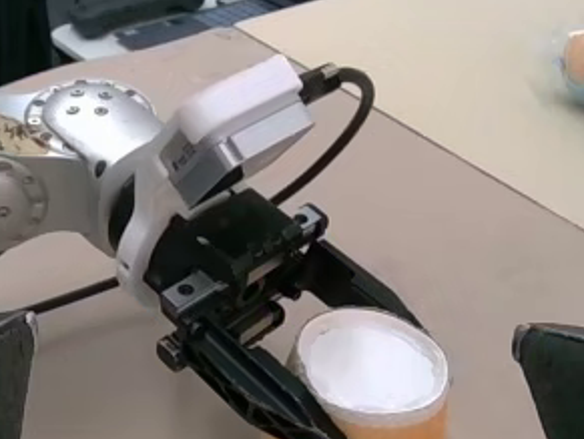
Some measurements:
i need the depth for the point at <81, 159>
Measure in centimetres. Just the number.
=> 30
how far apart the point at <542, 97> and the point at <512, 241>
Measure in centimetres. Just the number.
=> 19
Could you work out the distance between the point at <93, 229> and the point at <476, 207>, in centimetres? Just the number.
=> 25
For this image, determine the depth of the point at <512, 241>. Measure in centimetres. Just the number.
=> 46
